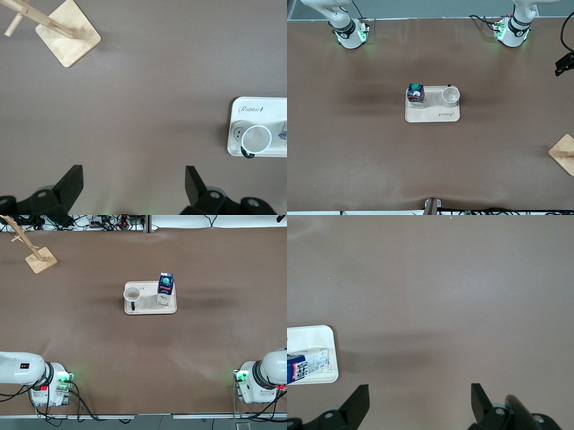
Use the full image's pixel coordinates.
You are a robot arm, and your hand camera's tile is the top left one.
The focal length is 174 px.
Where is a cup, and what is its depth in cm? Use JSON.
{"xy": [255, 139], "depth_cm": 60.1}
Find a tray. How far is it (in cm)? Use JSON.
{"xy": [251, 110], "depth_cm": 61.8}
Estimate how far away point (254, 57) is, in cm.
58.6
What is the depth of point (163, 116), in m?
0.626
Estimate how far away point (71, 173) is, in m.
0.132
